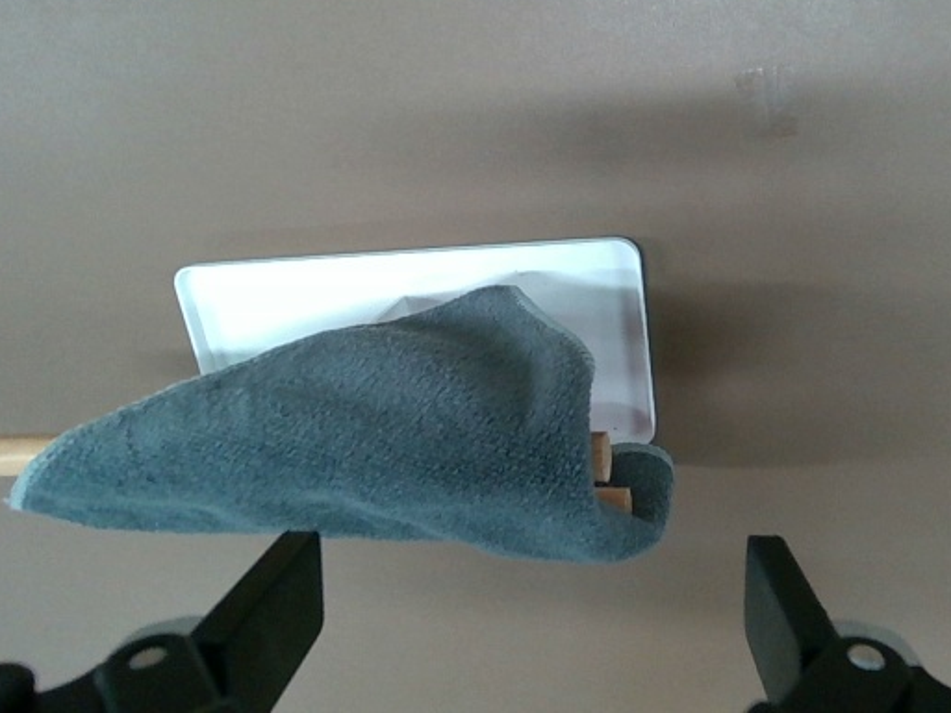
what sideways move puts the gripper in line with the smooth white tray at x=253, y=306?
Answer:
left: 159 mm
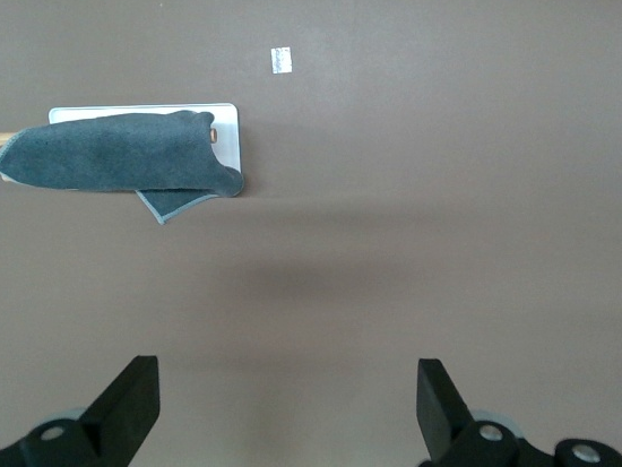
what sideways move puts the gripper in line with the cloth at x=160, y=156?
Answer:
left: 148 mm
